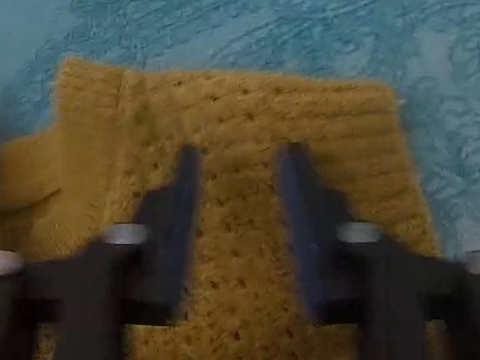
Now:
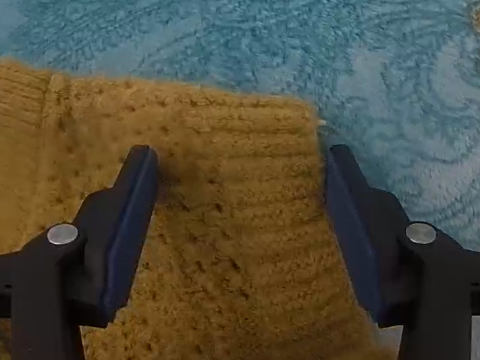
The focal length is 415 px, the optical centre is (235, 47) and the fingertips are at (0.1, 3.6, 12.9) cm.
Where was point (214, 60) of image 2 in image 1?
[288, 50]
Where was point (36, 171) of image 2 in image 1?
[112, 166]
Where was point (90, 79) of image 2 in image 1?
[164, 73]
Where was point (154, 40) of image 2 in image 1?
[225, 33]
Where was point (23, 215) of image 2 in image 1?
[95, 212]
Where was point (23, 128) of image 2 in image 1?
[97, 124]
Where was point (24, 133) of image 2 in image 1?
[98, 129]
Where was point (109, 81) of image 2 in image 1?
[186, 74]
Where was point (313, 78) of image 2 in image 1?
[385, 62]
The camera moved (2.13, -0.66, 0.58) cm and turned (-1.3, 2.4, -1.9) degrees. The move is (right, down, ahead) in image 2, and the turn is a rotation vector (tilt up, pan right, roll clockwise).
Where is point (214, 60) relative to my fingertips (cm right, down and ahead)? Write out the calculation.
Match in image 1: (288, 50)
Lens distortion: small
With the camera's turn undone = (288, 50) rotated by (1.3, -2.4, 1.9) degrees = (270, 42)
Parallax in x = 270 - 214 = 56 px
Pixels from centre = 270 - 235 = 35 px
Depth = (focal length * move right - pixels from centre * move ahead) / parallax = (415 * 2.13 - 35 * 0.58) / 56 = (883.95 - 20.3) / 56 = 863.65 / 56 = 15.4 cm
Right of the camera = (x - centre x) * depth / focal length = (214 - 235) * 15.4 / 415 = -0.8 cm
Down from the camera = (y - centre y) * depth / focal length = (60 - 47) * 15.4 / 415 = 0.5 cm
From the fingertips = (right, down, depth) - fingertips = (-0.8, 0.5, 15.4) - (0.1, 3.6, 12.9) = (-0.9, -3.1, 2.5) cm
Is that point where the fingertips would close? no
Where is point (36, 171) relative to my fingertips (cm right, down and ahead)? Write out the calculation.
Match in image 1: (112, 166)
Lens distortion: too large to triangulate
Depth by eye ≈ 13.8 cm
Right of the camera ≈ -7.5 cm
Down from the camera ≈ 4.7 cm
From the fingertips = (right, down, depth) - fingertips = (-7.5, 4.7, 13.8) - (0.1, 3.6, 12.9) = (-7.6, 1.1, 0.9) cm
Is that point where the fingertips would close? no
